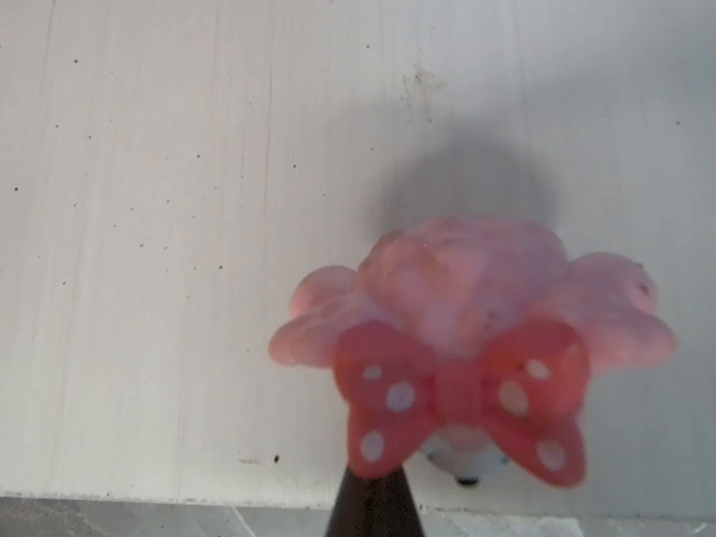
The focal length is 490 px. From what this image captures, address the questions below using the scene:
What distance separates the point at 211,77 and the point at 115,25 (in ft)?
0.151

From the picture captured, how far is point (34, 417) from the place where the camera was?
0.159 meters

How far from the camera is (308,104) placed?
151mm

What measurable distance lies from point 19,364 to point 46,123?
0.077 metres

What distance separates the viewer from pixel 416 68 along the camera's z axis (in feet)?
0.475

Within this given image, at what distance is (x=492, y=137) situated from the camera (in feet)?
0.452

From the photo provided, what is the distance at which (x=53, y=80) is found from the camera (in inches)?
6.82

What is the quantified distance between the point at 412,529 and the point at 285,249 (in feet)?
0.284

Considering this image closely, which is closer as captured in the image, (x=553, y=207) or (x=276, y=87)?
(x=553, y=207)

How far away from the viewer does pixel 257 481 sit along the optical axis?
14.2 centimetres

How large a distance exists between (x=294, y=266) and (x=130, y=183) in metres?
0.064

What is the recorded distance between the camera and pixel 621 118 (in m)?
0.130

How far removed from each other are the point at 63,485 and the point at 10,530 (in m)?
0.108

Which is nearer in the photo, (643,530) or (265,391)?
(265,391)

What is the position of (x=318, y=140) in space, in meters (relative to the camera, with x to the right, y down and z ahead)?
(-0.012, -0.038, 0.149)

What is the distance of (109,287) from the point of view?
15.8 cm

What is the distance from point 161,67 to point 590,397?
16.3cm

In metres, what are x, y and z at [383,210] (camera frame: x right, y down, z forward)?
(0.007, -0.017, 0.142)

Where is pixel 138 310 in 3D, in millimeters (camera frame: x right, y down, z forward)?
(-67, 11, 155)

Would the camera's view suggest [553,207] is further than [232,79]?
No

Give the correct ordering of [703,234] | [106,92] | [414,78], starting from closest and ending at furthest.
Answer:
[703,234]
[414,78]
[106,92]

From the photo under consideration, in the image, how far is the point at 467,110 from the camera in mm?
140

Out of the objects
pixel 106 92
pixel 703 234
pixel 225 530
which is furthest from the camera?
pixel 225 530
